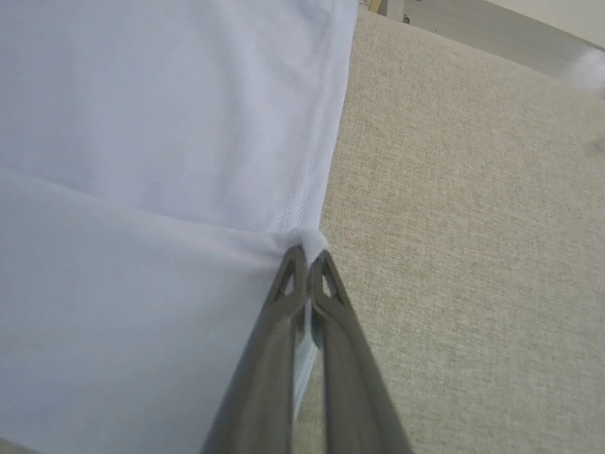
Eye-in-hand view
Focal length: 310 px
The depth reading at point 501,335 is 14 centimeters.
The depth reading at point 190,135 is 15 centimeters.
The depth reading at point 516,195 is 18 centimeters.
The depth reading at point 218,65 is 17 centimeters.
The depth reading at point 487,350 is 14 centimeters.
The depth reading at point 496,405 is 13 centimeters.
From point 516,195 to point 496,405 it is 11 centimeters.
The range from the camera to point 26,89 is 14 centimeters.
